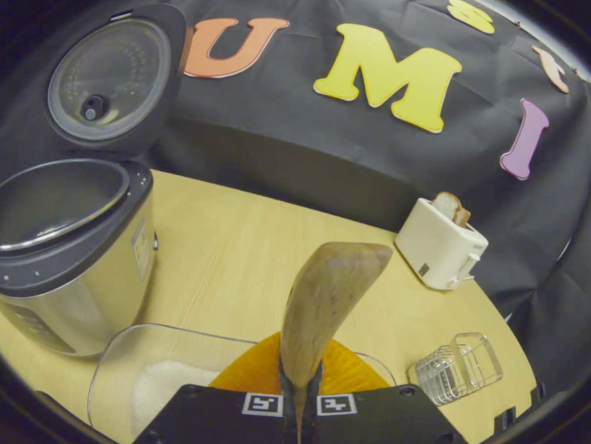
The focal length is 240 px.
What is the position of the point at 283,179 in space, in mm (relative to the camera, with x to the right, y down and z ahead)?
(-33, -138, 673)

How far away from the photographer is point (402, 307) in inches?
14.97

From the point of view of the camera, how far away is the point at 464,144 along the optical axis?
506 mm

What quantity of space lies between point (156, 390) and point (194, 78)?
836 mm

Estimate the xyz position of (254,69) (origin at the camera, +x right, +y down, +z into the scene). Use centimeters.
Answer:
(-11.3, -50.4, 55.1)

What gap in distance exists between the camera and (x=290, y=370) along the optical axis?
0.279 feet

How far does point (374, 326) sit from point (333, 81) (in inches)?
25.46

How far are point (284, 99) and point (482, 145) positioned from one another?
1.866 ft

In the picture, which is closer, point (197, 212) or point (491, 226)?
point (197, 212)

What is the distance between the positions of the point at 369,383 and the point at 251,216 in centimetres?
51.2

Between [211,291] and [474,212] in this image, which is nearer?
[211,291]

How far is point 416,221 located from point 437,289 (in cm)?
19.9

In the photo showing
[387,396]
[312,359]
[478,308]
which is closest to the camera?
[387,396]

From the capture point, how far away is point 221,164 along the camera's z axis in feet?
2.234

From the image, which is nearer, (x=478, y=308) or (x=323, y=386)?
(x=323, y=386)

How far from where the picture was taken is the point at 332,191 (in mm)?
664

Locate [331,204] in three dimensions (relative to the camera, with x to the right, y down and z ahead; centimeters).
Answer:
(10.3, -6.0, 68.3)

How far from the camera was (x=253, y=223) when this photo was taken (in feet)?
1.732

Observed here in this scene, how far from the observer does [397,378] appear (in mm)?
231

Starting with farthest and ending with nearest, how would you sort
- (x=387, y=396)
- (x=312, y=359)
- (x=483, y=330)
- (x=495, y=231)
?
1. (x=495, y=231)
2. (x=483, y=330)
3. (x=312, y=359)
4. (x=387, y=396)

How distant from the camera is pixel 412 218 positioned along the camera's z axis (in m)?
0.579

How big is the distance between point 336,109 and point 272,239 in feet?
1.357

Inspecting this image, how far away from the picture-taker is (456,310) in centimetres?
40.5
